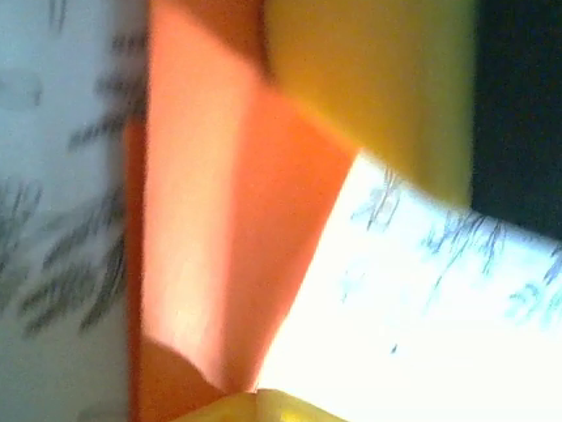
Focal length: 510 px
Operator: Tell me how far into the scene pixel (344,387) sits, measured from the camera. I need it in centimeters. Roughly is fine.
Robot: 11 centimeters.
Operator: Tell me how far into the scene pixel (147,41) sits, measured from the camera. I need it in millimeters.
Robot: 69 millimeters.
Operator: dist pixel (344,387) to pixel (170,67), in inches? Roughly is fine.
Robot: 3 inches.
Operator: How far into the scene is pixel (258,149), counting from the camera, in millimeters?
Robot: 83 millimeters.
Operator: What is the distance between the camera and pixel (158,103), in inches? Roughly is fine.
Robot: 3 inches.
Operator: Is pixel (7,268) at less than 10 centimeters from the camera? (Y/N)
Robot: Y.
